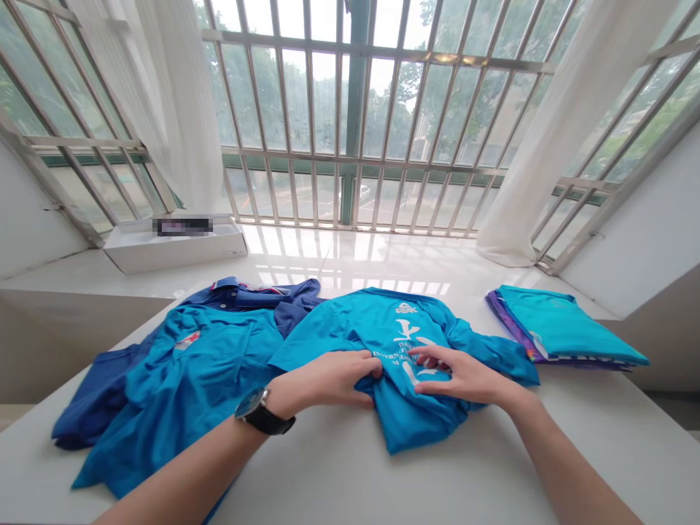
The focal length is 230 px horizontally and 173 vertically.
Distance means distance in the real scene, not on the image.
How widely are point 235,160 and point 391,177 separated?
0.720 m

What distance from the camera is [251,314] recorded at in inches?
18.51

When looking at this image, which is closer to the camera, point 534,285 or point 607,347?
point 607,347

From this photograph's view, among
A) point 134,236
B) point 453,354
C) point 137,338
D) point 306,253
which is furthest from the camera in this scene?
point 306,253

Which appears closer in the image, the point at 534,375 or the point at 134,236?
the point at 534,375

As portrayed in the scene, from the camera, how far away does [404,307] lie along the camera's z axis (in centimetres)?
53.0

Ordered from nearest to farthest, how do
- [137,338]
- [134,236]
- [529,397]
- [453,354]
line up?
[529,397] → [453,354] → [137,338] → [134,236]

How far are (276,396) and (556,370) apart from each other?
469 mm

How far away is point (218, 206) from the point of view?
1107mm

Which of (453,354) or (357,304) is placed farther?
(357,304)

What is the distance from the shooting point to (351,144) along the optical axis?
0.956 metres

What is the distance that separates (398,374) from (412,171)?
100.1cm

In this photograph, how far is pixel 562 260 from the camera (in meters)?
0.795

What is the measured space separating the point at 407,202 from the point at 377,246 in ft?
1.140

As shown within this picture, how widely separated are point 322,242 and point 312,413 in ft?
3.419

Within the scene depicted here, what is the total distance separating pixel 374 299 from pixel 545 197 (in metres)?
0.877

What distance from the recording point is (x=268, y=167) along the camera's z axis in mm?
1023

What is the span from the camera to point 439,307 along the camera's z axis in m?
0.499

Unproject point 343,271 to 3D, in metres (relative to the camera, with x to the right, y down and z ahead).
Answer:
(-0.033, 0.075, 1.471)

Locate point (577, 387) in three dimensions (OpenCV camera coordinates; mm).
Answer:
(379, 276, 341)

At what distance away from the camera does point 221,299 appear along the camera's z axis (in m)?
0.517

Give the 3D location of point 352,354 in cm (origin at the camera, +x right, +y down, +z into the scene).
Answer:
(0.5, 18.1, 33.7)

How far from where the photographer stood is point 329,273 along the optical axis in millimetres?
1496
